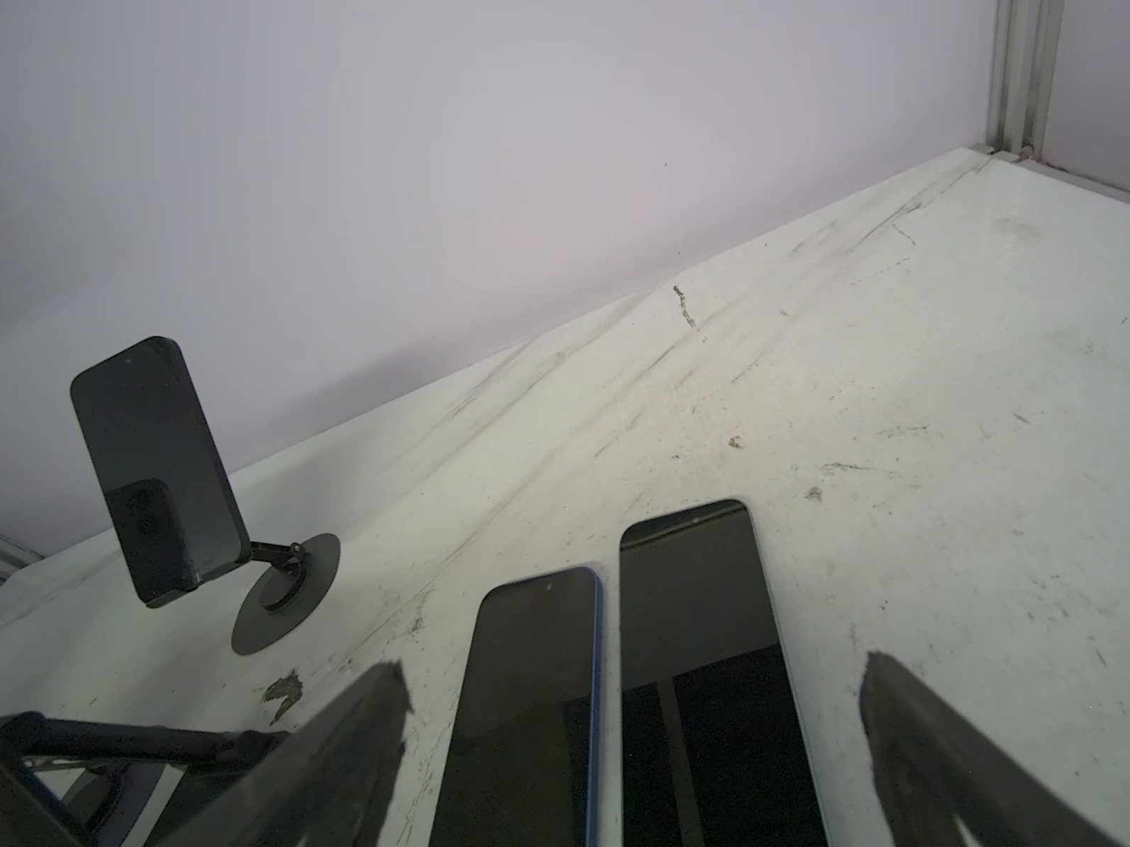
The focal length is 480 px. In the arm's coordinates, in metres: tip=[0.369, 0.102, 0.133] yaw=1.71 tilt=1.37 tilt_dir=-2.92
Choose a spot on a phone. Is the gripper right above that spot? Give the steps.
Phone: pixel (518, 781)
Where the gripper would land: (751, 823)
Gap right in the picture ≈ -0.092 m
Gap up in the picture ≈ 0.021 m
Picture right, in the arm's axes = (cos(yaw), sin(yaw)) = (cos(1.71), sin(1.71)) = (-0.139, 0.990)
Picture up, in the arm's axes = (-sin(yaw), cos(yaw)) = (-0.990, -0.139)
Move = gap right × picture right + gap up × picture up = -0.092 × (-0.139, 0.990) + 0.021 × (-0.990, -0.139) = (-0.008, -0.094) m
Target = tip + move = (0.369, 0.102) + (-0.008, -0.094) = (0.361, 0.008) m
Length of the move = √((-0.008)² + (-0.094)²) = 0.094 m
Lined up (within 0.02 m)? 0.094 ≥ 0.02, so no
